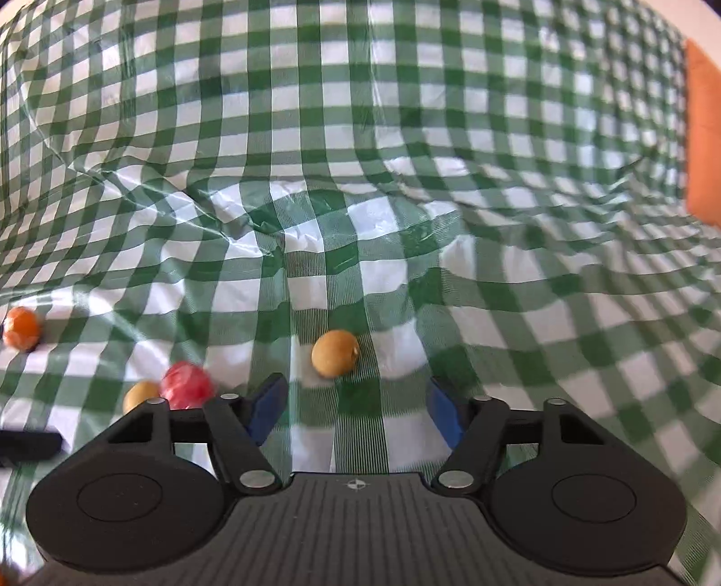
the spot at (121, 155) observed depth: 29 cm
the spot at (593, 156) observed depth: 38 cm
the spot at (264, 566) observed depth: 4 cm
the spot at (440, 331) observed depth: 18 cm
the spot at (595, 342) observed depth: 18 cm
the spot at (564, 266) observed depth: 23 cm
